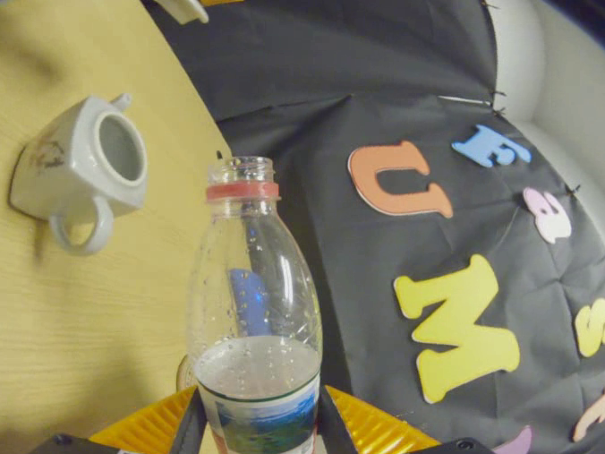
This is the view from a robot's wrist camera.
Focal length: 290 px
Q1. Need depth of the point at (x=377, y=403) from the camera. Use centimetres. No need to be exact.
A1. Around 49 cm.

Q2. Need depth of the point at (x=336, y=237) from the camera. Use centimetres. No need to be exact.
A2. Around 73 cm.

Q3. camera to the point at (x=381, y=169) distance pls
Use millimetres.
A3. Around 893 mm.

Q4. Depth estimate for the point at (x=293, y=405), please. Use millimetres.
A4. Around 91 mm.

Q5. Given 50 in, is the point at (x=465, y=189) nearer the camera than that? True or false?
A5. True.

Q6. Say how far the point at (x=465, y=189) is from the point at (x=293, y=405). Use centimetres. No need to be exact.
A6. Around 98 cm.

